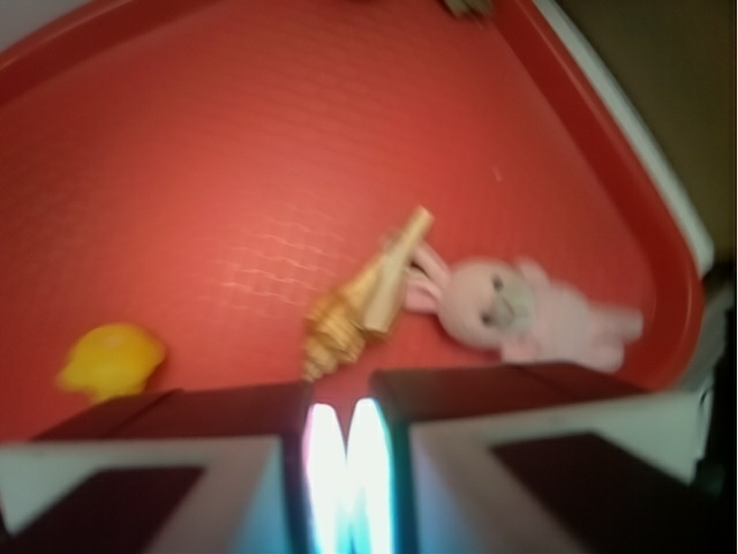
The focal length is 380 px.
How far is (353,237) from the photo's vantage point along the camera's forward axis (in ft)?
0.549

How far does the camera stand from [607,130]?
176 mm

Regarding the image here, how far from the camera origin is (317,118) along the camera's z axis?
0.171 m

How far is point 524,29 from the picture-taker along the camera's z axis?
180 mm

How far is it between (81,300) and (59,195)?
0.046 meters

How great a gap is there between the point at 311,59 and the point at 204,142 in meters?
0.064

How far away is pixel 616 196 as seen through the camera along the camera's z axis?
0.605 feet

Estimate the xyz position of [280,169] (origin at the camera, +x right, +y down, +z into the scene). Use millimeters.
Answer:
(-31, -50, 167)

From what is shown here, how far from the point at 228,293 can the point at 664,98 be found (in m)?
0.247

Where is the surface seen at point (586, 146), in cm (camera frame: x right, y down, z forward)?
(11.9, -6.9, 18.4)

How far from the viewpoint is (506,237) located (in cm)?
17.7

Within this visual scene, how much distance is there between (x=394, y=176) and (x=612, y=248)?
11.6 cm

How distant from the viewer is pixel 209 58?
16.7cm

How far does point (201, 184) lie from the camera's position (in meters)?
0.161

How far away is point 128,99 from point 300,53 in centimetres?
8.0

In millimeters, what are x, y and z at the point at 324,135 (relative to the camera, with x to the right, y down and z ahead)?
(-12, -66, 171)

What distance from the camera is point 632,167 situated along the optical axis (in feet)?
0.578

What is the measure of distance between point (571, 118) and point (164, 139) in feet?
0.638
